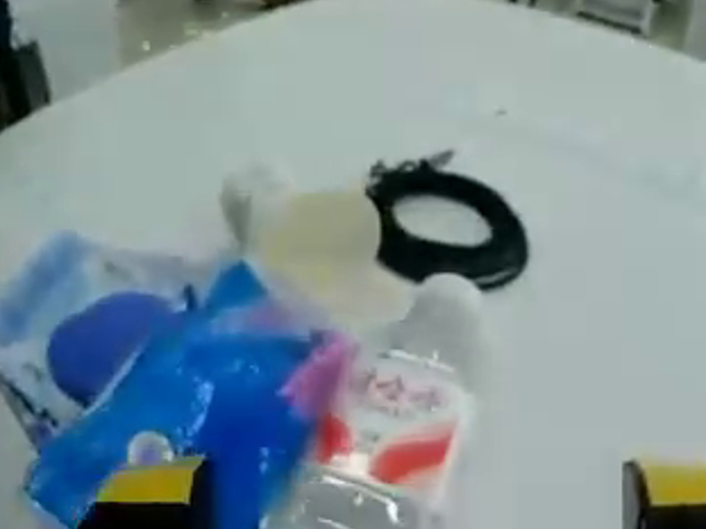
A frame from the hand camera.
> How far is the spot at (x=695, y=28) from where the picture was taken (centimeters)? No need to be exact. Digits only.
204
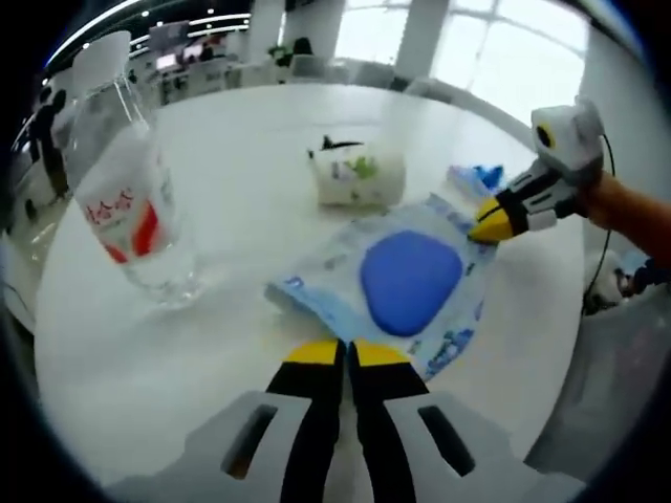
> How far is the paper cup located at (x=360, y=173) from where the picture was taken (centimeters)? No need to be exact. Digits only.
20
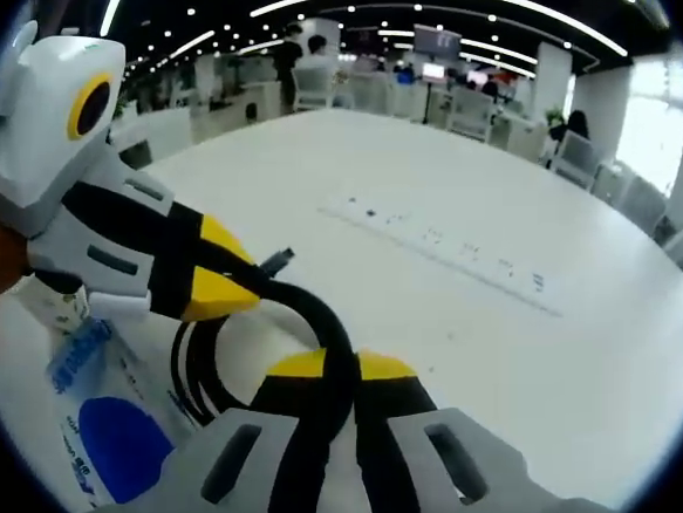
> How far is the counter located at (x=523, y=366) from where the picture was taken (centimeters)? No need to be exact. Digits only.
13
